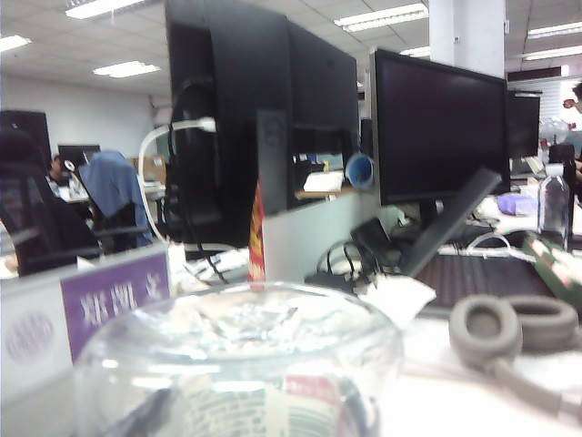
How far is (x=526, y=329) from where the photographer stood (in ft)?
1.645

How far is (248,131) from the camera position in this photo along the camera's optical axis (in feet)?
2.755

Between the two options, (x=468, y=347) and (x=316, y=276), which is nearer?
(x=468, y=347)

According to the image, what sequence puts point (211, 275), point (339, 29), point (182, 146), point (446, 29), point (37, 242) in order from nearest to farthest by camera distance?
point (182, 146) < point (211, 275) < point (37, 242) < point (446, 29) < point (339, 29)

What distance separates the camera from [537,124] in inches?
91.09

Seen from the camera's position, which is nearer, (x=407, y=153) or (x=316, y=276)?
(x=316, y=276)

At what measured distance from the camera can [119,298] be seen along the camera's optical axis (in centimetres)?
39.6

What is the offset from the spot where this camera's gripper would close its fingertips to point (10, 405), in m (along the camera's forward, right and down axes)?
(0.218, -0.211, 0.104)

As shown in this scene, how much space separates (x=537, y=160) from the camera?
95.14 inches

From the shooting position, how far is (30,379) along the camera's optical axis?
32.5cm

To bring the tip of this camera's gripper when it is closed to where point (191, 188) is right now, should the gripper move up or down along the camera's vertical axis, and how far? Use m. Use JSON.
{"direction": "up", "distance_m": 0.098}

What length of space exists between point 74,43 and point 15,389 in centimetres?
589.6

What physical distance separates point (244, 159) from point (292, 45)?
13.05 inches

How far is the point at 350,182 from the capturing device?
41.66 inches

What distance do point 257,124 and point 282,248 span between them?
253mm

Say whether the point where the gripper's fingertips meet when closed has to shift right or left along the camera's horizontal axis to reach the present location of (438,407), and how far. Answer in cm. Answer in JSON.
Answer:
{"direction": "right", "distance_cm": 14.8}

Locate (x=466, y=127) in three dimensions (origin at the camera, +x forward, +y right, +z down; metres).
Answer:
(1.167, 0.471, -0.260)

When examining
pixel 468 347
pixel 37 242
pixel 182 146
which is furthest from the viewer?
pixel 37 242

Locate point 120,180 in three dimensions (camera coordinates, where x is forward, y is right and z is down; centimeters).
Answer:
(293.8, -126.5, -27.5)

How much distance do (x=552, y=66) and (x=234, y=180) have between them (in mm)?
6626

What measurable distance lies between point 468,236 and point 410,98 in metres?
0.419

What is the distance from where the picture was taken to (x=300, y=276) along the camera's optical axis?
75.6cm

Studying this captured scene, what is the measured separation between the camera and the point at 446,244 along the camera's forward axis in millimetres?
1099

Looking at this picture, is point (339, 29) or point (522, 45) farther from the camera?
point (522, 45)

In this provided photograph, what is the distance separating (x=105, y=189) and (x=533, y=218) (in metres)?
2.637

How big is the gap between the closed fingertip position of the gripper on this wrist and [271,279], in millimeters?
580

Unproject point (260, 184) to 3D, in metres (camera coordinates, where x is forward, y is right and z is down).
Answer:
(0.751, -0.070, -0.064)
